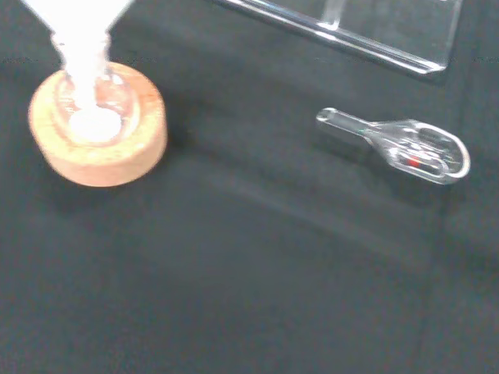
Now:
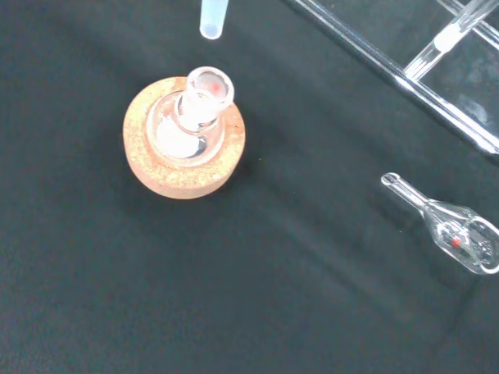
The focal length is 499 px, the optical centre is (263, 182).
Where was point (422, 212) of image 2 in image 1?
[368, 139]
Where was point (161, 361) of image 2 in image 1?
[128, 354]
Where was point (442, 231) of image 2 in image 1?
[395, 152]
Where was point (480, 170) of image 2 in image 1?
[417, 90]
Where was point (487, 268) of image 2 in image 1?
[452, 173]
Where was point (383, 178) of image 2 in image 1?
[319, 116]
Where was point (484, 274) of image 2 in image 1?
[452, 182]
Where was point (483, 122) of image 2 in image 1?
[406, 47]
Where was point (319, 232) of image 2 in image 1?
[270, 185]
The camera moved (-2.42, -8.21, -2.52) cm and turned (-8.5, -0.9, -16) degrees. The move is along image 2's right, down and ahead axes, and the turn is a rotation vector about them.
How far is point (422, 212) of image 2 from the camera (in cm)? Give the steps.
Same point in image 1: (368, 139)
Lens distortion: small
Corrected for the turn = (368, 139) rotated by (8.5, 0.9, 16) degrees = (397, 96)
Shift in y = 96 - 212 = -116 px
Pixels from centre = 96 - 182 = -86 px
Depth = (focal length × move down - pixels from centre × move ahead) / shift = (499 × (-8.21) - (-86) × (-2.52)) / (-116) = (-4096.79 - 216.72) / (-116) = -4313.51 / (-116) = 37.2 cm
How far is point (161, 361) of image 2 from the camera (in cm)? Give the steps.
Same point in image 1: (128, 354)
Lens distortion: small
Corrected for the turn = (128, 354) rotated by (8.5, 0.9, 16) degrees = (110, 235)
Shift in y = 235 - 361 = -126 px
Pixels from centre = 235 - 182 = 53 px
Depth = (focal length × move down - pixels from centre × move ahead) / shift = (499 × (-8.21) - 53 × (-2.52)) / (-126) = (-4096.79 - (-133.56)) / (-126) = -3963.23 / (-126) = 31.5 cm
